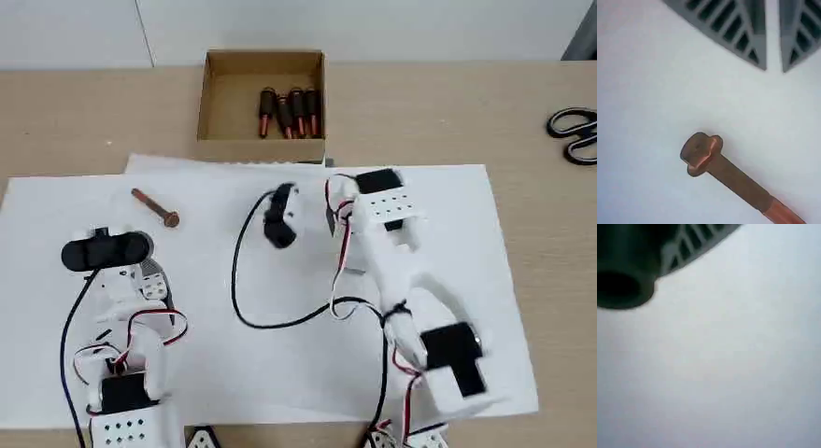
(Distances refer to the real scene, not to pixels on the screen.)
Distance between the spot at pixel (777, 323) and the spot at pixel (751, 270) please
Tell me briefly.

Around 5.2 cm, point to point.

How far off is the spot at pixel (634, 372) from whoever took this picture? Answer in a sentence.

The camera is 17.8 cm from the spot at pixel (634, 372).

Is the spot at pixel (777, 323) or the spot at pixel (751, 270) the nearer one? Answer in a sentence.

Pretty sure it's the spot at pixel (751, 270).

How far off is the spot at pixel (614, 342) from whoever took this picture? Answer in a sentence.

The camera is 16.4 cm from the spot at pixel (614, 342).

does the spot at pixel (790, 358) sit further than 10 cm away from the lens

Yes.

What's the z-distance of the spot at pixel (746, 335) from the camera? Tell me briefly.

Roughly 18.1 cm from the viewpoint.

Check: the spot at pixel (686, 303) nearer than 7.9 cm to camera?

No.

